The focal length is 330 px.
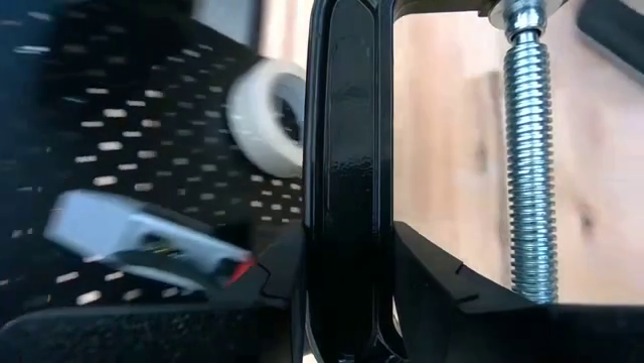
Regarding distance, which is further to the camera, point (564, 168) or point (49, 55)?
point (564, 168)

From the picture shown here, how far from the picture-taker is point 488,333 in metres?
0.050

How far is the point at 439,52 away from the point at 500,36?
0.059 metres

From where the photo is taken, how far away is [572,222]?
244 millimetres

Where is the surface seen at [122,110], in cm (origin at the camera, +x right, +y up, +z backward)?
(-14.4, 5.3, -23.1)

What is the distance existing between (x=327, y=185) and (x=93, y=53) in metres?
0.220

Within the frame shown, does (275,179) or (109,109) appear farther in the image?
(275,179)

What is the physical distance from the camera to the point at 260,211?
30.0 cm

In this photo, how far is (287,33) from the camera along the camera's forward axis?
520 mm

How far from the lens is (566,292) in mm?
238

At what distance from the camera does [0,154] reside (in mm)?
179

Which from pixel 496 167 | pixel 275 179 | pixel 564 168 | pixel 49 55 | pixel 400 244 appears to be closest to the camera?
pixel 400 244

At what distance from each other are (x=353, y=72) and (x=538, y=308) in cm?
8.4

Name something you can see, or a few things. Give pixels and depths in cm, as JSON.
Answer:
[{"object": "silver screw", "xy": [528, 151], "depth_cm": 9.5}]

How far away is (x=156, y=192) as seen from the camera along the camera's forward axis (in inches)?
9.38

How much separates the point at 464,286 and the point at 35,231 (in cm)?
22.8

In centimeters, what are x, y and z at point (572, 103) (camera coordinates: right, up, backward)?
(19.8, 6.5, -25.9)

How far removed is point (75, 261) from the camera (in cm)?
19.6
